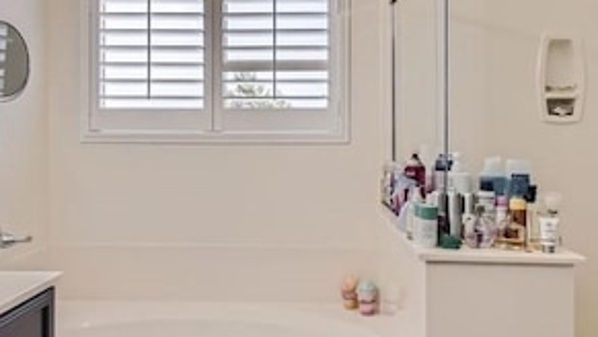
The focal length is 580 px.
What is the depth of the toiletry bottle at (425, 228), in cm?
150.6
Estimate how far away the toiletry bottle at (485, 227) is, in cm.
148.6
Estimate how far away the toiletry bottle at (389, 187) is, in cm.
225.9
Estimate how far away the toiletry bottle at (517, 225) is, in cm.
148.5
